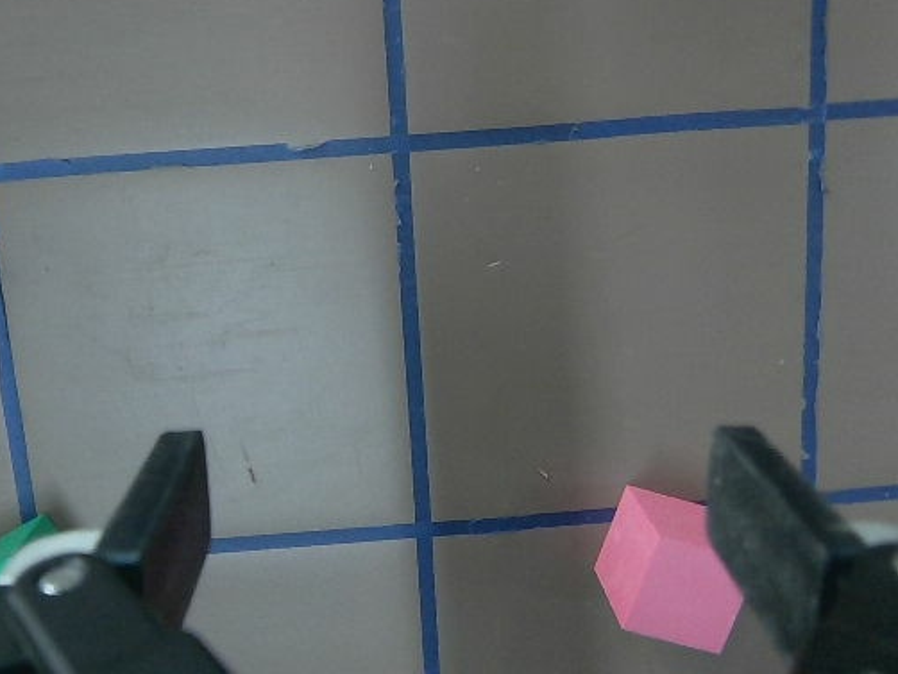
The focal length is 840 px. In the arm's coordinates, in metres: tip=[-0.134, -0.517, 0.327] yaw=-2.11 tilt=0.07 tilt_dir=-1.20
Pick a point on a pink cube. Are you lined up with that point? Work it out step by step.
Pink cube: at (671, 589)
Spot straight below the gripper: (407, 224)
Offset right in the image ≈ 0.139 m
Offset up in the image ≈ -0.195 m
Image right, in the arm's axes = (cos(yaw), sin(yaw)) = (cos(-2.11), sin(-2.11)) = (-0.513, -0.858)
Image up, in the arm's axes = (-sin(yaw), cos(yaw)) = (0.858, -0.513)
Move = offset right × image right + offset up × image up = 0.139 × (-0.513, -0.858) + (-0.195) × (0.858, -0.513) = (-0.239, -0.019) m
Target = tip + move = (-0.134, -0.517) + (-0.239, -0.019) = (-0.373, -0.536) m
Length of the move = √((-0.239)² + (-0.019)²) = 0.240 m
Lined up (within 0.02 m)? 0.240 ≥ 0.02, so no
